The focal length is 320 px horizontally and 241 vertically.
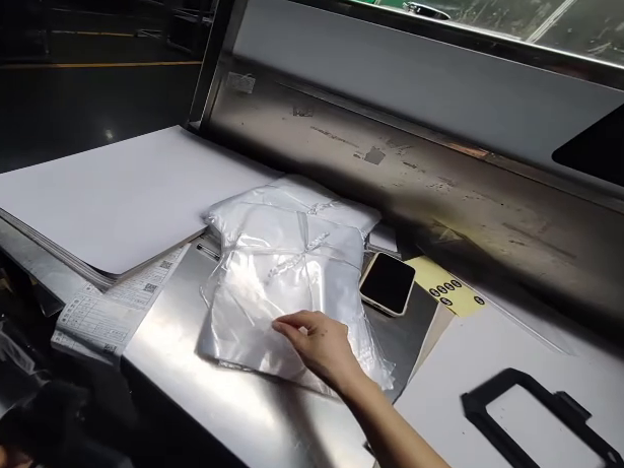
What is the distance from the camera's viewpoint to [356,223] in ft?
2.076

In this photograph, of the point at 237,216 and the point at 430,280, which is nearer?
the point at 237,216

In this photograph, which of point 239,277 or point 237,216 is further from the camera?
point 237,216

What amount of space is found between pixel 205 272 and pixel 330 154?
415 millimetres

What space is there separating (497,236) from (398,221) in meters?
0.162

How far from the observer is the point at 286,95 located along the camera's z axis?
2.064ft

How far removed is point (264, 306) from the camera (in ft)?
1.411

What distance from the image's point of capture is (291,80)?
2.007 ft

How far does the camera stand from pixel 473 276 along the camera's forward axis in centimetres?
70.5

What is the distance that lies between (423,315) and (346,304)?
0.154 metres

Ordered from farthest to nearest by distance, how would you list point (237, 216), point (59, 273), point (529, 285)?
point (529, 285) → point (237, 216) → point (59, 273)

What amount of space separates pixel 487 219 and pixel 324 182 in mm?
305

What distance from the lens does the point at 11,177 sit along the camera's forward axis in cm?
39.7

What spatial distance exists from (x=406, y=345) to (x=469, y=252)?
0.304 m

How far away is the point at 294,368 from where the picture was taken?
0.395 m

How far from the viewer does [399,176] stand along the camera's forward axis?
0.672 metres

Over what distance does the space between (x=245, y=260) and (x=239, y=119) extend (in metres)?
0.469

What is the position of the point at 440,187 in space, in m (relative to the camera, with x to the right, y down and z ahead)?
(0.224, -0.116, 0.664)

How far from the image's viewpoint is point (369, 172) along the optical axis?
0.689 meters

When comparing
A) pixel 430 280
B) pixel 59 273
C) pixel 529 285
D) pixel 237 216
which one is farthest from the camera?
pixel 529 285

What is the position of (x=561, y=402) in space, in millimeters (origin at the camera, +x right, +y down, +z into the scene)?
(304, 283, 559)

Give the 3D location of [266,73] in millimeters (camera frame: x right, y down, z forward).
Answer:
(-89, -438, 614)
